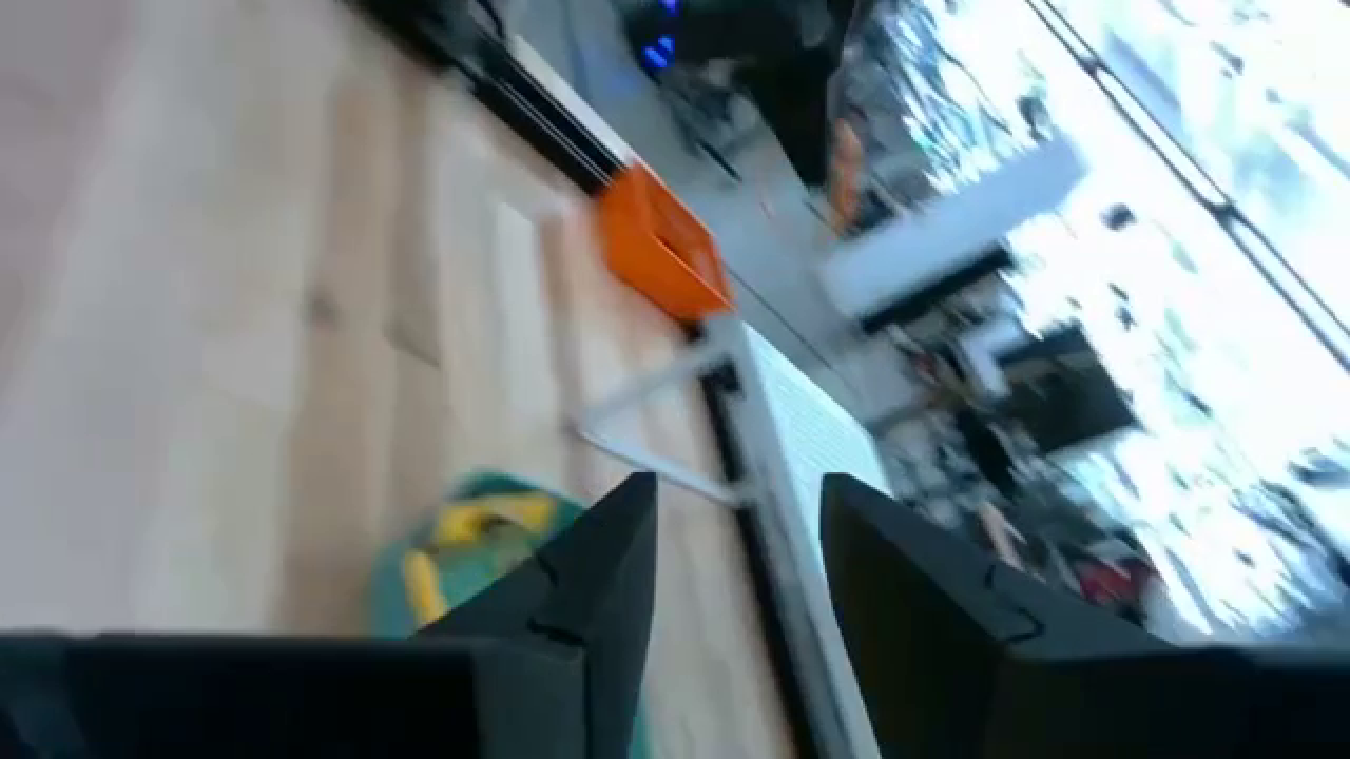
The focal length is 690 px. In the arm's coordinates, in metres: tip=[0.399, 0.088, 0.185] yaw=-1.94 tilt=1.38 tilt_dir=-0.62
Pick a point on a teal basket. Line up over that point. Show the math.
Teal basket: pixel (467, 572)
Where the gripper would land: below the image
Offset right in the image: about 0.054 m
Offset up in the image: about 0.087 m
Image right, in the arm's axes = (cos(yaw), sin(yaw)) = (cos(-1.94), sin(-1.94)) = (-0.361, -0.933)
Image up, in the arm's axes = (-sin(yaw), cos(yaw)) = (0.933, -0.361)
Move = offset right * image right + offset up * image up = 0.054 * (-0.361, -0.933) + 0.087 * (0.933, -0.361) = (0.062, -0.082) m
Target = tip + move = (0.399, 0.088) + (0.062, -0.082) = (0.461, 0.006) m
Distance to move = sqrt(0.062^2 + (-0.082)^2) = 0.103 m
Lined up before moving (within 0.02 m)? 0.103 >= 0.02, so no
